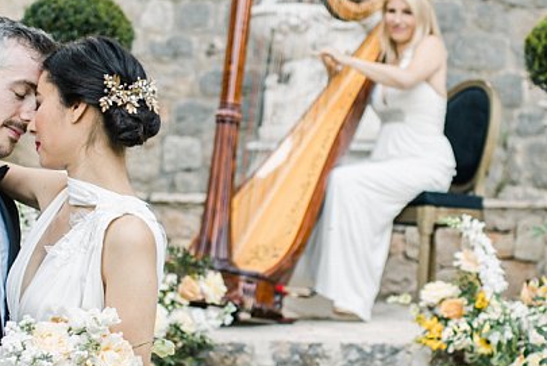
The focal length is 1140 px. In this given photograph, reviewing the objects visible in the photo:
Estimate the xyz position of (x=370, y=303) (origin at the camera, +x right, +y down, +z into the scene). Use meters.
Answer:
(0.40, 0.49, 4.66)

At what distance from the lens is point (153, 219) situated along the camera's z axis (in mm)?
2049

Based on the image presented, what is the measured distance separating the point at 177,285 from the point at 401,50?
1626 millimetres

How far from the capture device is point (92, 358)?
1849 millimetres

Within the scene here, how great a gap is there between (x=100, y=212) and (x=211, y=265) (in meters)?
2.21

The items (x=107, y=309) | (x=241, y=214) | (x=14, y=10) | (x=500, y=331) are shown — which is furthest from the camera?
(x=14, y=10)

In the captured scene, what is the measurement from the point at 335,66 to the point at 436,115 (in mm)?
494

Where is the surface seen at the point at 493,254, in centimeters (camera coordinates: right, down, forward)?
(74, 24, 384)

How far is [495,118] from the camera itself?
17.0 feet

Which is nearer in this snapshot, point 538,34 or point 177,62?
point 538,34

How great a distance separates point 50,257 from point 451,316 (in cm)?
194

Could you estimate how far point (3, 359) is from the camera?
5.92 ft

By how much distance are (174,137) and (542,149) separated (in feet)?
7.38

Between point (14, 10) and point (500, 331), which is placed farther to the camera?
point (14, 10)

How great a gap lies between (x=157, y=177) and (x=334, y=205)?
96.8 inches

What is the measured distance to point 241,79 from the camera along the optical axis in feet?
13.5

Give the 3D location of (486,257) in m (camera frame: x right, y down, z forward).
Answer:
(0.71, 0.25, 3.77)

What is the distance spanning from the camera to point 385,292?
5986 mm

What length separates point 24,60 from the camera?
2141 millimetres

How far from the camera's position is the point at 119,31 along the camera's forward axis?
5.58 metres

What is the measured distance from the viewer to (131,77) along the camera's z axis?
82.4 inches

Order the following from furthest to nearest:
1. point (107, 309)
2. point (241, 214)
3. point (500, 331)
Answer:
point (241, 214)
point (500, 331)
point (107, 309)

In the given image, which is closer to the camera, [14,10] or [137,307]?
[137,307]
